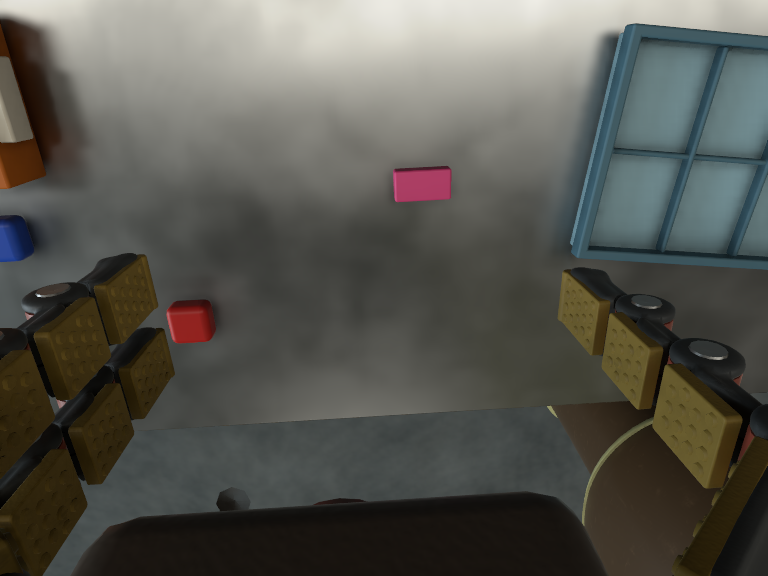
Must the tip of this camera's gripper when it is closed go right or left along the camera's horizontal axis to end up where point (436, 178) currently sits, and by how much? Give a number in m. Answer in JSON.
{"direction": "right", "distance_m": 0.047}

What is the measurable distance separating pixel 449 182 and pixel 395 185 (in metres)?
0.041

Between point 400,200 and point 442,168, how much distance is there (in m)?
0.040

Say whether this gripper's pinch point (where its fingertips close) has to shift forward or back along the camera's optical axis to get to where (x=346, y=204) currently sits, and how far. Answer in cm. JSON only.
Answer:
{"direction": "forward", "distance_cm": 23.4}

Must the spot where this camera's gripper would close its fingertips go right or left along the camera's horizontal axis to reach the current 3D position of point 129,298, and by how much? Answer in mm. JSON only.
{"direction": "left", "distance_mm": 67}

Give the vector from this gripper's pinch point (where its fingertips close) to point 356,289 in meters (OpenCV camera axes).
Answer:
(-0.017, -0.004, 0.264)

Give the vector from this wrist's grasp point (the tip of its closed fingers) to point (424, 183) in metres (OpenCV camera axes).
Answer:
(0.038, -0.085, 0.216)

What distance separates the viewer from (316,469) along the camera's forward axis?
1.918m

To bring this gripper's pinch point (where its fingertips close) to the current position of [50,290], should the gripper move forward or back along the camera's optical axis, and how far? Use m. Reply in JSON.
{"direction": "back", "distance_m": 0.039}

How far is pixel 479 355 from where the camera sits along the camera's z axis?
465 mm

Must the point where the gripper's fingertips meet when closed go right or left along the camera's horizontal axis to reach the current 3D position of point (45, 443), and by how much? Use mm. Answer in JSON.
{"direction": "left", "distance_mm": 70}

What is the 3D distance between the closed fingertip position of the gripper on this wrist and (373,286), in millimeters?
264

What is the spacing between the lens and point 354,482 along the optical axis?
76.88 inches

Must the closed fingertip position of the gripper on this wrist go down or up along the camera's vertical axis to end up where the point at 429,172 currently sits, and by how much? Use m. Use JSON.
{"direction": "up", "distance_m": 0.093}

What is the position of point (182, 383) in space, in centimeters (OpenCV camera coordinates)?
(-18.5, 8.8, 46.2)

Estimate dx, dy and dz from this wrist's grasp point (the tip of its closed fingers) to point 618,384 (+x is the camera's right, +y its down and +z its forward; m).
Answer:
(0.070, 0.020, -0.034)

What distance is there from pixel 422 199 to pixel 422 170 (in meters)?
0.022

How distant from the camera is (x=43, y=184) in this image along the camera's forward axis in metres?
0.385

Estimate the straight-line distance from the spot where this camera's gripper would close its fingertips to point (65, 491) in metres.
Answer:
0.094

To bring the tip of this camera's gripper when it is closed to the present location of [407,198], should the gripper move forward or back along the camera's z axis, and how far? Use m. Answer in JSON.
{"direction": "forward", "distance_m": 0.220}
